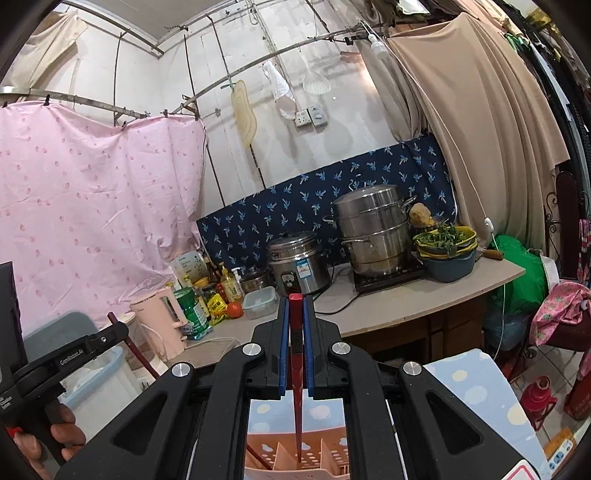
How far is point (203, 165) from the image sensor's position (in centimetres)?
130.6

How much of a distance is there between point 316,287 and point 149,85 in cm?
181.4

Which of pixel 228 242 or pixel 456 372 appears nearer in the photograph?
pixel 456 372

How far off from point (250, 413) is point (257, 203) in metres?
1.01

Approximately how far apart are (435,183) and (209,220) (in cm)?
125.4

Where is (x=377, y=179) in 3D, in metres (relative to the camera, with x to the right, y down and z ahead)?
(0.403, -0.345, 1.068)

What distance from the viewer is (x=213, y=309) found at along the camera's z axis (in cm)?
104.6

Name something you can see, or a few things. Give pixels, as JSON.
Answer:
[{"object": "red chopstick", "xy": [296, 373]}, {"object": "pink basket", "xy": [284, 456]}]

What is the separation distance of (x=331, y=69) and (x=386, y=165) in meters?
0.71

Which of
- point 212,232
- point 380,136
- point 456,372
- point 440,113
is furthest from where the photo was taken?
point 212,232

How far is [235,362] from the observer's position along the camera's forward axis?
0.220 feet

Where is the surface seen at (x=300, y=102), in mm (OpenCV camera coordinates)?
(22, -853, 1147)

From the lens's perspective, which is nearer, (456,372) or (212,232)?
(456,372)

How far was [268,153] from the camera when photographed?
124.9 centimetres

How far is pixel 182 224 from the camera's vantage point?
3.789 ft

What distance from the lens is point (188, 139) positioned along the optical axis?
3.789ft

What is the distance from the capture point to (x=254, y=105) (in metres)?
1.19

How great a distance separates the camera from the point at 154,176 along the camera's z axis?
0.98m
